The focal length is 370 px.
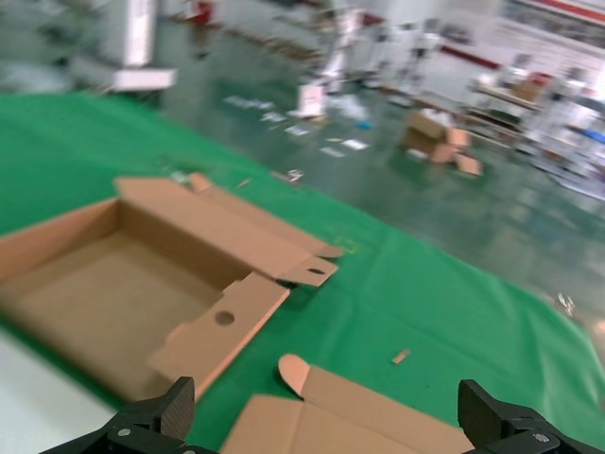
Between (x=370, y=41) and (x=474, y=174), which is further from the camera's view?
(x=370, y=41)

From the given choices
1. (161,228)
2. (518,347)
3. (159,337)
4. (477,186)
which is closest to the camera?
(159,337)

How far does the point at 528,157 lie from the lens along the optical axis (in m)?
5.078

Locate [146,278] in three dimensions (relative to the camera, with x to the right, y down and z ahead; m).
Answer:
(-0.188, 0.059, 0.441)

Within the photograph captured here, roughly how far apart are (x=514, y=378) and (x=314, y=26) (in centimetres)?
584.5

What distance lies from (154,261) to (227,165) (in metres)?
0.355

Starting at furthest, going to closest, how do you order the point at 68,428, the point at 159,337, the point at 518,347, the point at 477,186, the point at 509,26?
the point at 509,26, the point at 477,186, the point at 518,347, the point at 159,337, the point at 68,428

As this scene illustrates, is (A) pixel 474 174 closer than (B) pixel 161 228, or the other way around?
(B) pixel 161 228

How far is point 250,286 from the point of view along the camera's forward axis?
40.6 cm

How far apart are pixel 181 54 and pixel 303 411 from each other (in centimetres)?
506.7

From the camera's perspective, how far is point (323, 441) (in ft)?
1.060

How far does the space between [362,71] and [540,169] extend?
9.501 feet

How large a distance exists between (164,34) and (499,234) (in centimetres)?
495.2

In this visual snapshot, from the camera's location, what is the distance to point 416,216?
2.792 metres

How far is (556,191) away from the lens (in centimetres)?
425.7

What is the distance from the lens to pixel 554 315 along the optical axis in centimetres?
64.7

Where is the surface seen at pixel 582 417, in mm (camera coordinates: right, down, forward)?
(351, 237, 462)

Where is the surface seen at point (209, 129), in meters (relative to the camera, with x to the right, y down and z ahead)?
(-0.770, -0.813, 2.995)

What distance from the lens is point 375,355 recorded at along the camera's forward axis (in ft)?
1.481

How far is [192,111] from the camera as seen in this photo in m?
3.216

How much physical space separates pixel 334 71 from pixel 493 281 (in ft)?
16.544

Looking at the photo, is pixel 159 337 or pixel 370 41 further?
pixel 370 41

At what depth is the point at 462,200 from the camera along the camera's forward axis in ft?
10.866
